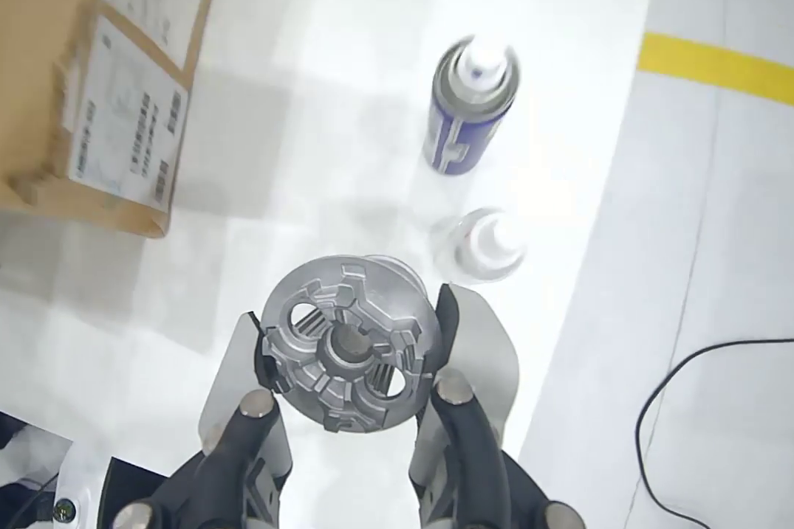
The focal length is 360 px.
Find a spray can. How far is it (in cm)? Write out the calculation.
Pixel: (467, 108)
Edges: (430, 94), (502, 118)
Span in pixels = √((502 − 430)² + (118 − 94)²) = 76 px
Actual span ≈ 4.0 cm
Depth = focal length × actual span / span in pixels = 360 × 4.0 / 76 = 18.9 cm
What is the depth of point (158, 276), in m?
0.32
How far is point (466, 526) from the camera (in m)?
0.06
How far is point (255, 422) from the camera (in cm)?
8.6
